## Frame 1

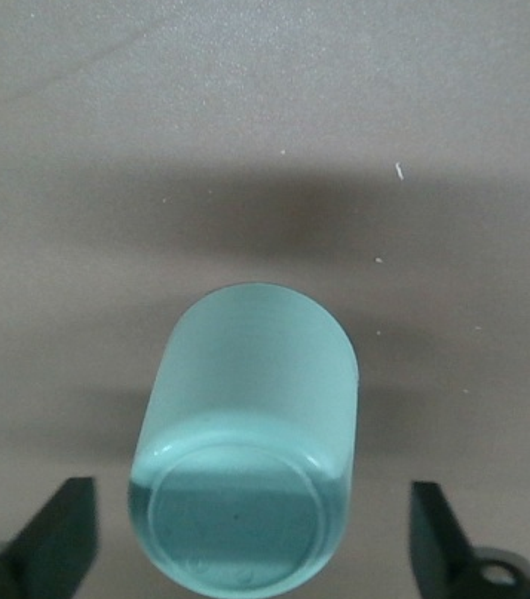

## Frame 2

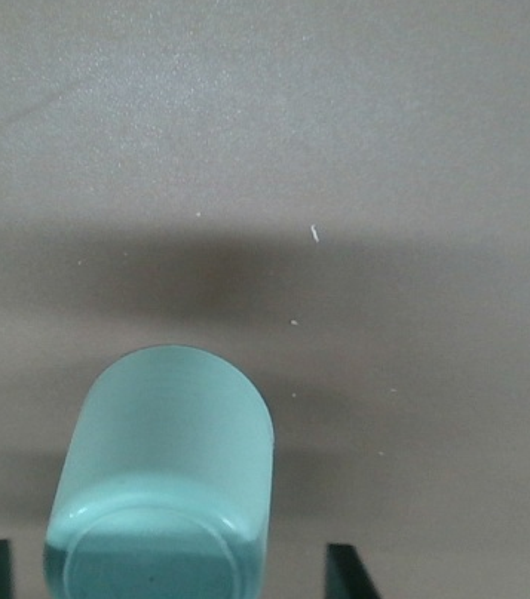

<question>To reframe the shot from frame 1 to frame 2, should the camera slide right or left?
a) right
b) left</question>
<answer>a</answer>
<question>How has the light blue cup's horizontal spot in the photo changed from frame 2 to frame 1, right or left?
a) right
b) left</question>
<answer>a</answer>
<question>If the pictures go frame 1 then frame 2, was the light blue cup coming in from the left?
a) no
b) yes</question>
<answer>a</answer>
